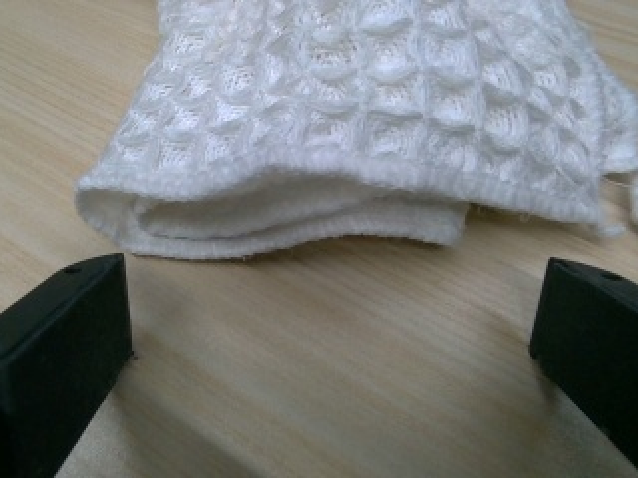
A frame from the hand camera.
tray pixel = not in the image
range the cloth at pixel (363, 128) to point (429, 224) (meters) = 0.029
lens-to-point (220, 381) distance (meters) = 0.091
